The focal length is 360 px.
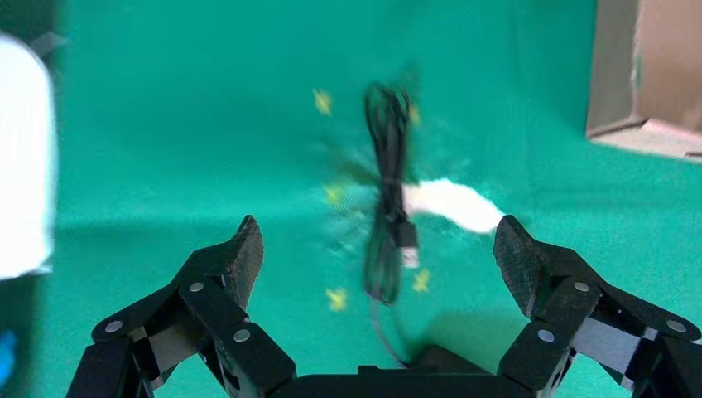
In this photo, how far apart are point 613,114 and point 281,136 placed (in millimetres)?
250

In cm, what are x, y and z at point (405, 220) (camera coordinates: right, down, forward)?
(3.6, 1.2, 25.0)

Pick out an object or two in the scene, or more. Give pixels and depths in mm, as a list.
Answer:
- mouse (389, 200): 262 mm

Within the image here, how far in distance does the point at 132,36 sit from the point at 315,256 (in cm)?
19.7

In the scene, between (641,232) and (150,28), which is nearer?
(150,28)

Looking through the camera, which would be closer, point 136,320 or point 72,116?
point 136,320

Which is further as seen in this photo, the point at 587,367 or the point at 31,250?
the point at 587,367

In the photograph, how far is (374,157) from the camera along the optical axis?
0.872 ft

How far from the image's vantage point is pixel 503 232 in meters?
0.14

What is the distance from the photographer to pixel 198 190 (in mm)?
244

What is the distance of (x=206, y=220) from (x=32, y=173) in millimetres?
111

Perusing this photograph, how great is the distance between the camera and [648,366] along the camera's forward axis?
0.09m

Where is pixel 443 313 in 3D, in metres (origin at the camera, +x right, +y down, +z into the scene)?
(0.066, 0.082, 0.266)

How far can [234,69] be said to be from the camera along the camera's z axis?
25.5 centimetres

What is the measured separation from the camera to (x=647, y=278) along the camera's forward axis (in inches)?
11.69

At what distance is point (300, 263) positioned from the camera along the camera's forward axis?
0.826 feet

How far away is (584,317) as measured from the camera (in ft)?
0.28

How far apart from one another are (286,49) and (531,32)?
0.20 meters
